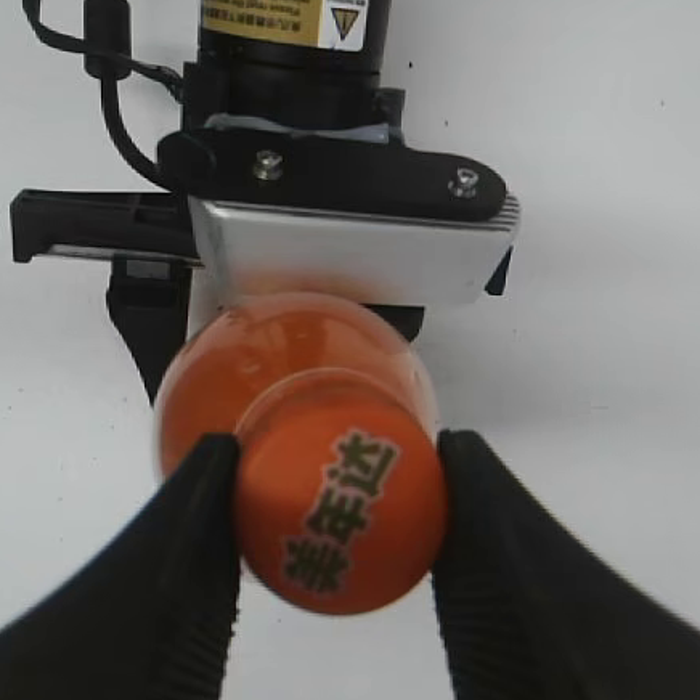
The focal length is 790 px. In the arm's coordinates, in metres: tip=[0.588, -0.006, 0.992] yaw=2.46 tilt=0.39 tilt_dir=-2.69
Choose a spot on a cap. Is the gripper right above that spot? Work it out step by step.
Cap: pixel (341, 517)
Going straight down, the gripper lands at: (341, 491)
Offset right in the image ≈ -0.004 m
Offset up in the image ≈ 0.002 m
Image right, in the arm's axes = (cos(yaw), sin(yaw)) = (cos(2.46), sin(2.46)) = (-0.777, 0.630)
Image up, in the arm's axes = (-sin(yaw), cos(yaw)) = (-0.630, -0.777)
Move = offset right × image right + offset up × image up = -0.004 × (-0.777, 0.630) + 0.002 × (-0.630, -0.777) = (0.002, -0.004) m
Goal = tip + move = (0.588, -0.006) + (0.002, -0.004) = (0.590, -0.010) m
Length of the move = √(0.002² + (-0.004)²) = 0.004 m
Lined up (within 0.02 m)? 0.004 < 0.02, so yes
